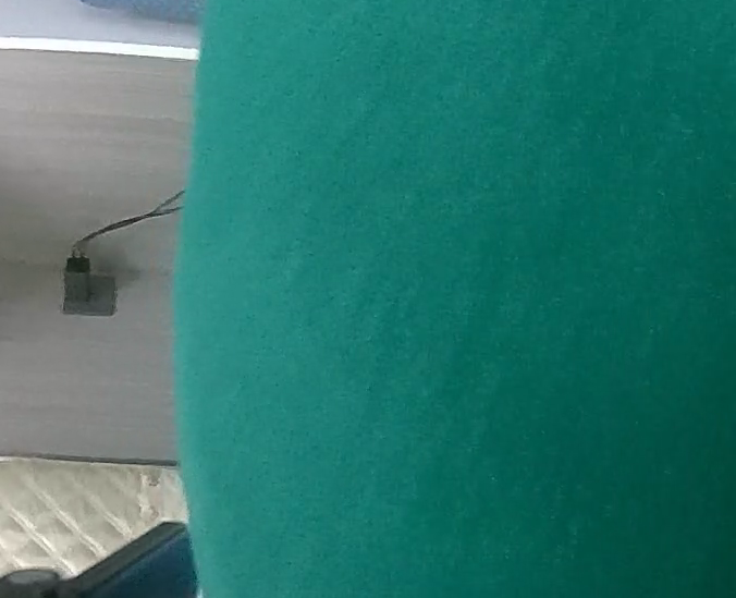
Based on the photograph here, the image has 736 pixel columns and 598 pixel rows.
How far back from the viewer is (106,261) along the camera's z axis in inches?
53.33

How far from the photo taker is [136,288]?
4.486 ft

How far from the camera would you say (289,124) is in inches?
2.34

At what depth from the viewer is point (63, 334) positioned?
126.4 centimetres

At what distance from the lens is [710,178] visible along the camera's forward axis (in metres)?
0.05

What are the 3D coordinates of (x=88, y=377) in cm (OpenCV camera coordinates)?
(-44.3, 12.0, 121.9)

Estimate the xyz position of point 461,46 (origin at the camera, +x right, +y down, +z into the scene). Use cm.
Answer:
(0.6, -1.8, 5.6)

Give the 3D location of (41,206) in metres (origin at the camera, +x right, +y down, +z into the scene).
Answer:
(-0.549, -0.157, 1.271)

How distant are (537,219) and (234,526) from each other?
0.03m

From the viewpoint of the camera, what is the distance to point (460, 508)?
2.16 inches

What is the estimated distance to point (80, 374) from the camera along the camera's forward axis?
1.22 m

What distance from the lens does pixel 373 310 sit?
0.06 metres

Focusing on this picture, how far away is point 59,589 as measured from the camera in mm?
89

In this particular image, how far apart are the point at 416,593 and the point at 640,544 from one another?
0.65 inches

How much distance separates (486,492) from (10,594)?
0.06m

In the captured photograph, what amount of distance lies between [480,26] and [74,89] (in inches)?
47.38

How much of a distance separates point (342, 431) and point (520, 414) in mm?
13
